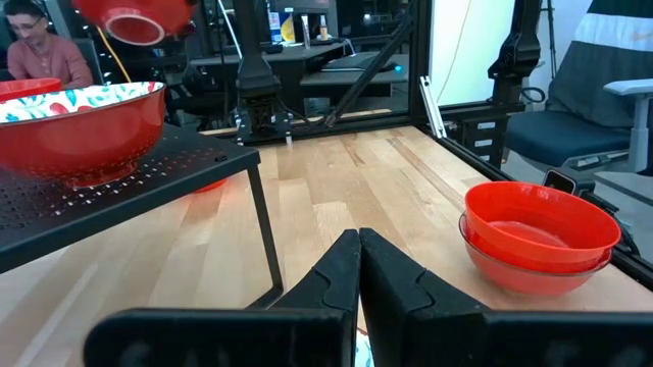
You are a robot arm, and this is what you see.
Question: Relative to the camera, is the spot at pixel (27,286) nearer than the spot at pixel (14,168)?
Answer: no

Question: How far back from the lens is the spot at pixel (626,195) in centimeters?
Answer: The photo places the spot at pixel (626,195) at a depth of 209.3 centimeters.

Question: the depth at the spot at pixel (498,280) in centimeters?
Answer: From where the picture was taken, the spot at pixel (498,280) is about 28.7 centimeters away.

Question: Is the spot at pixel (286,206) farther from the camera than the spot at pixel (487,51), or is it the other way around?
Answer: Between the spot at pixel (286,206) and the spot at pixel (487,51), the object deeper in the scene is the spot at pixel (487,51).

Question: distance from camera to the spot at pixel (312,39) in centimeters?
Answer: The distance between the lens and the spot at pixel (312,39) is 147.0 centimeters.

Question: what's the real distance the spot at pixel (312,39) to the spot at pixel (498,280)
(Unit: centimeters)
Answer: In the real scene, the spot at pixel (312,39) and the spot at pixel (498,280) are separated by 141.4 centimeters, point to point.

